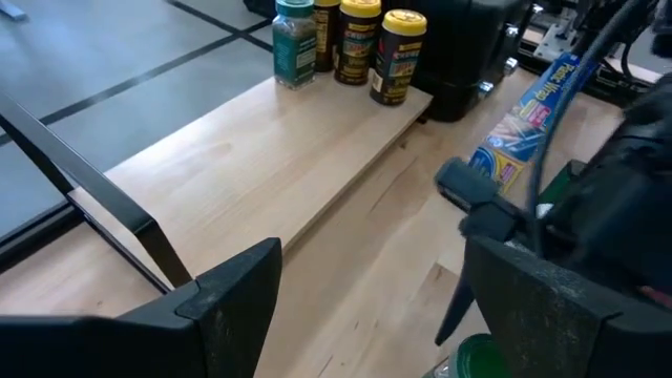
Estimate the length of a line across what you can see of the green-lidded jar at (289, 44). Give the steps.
Actual size ≈ 5.3 cm
Endpoints: (273, 44), (315, 44)
Size in pixels = 315 − 273 = 42 px
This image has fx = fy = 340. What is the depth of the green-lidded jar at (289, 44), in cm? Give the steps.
Distance = focal length × actual size ÷ size in pixels = 340 × 5.3 ÷ 42 = 42.9 cm
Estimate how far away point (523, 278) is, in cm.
7.6
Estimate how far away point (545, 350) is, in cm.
7.0
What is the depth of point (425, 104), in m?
0.47
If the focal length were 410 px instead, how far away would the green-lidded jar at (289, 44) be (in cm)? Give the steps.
Distance = focal length × actual size ÷ size in pixels = 410 × 5.3 ÷ 42 = 51.7 cm
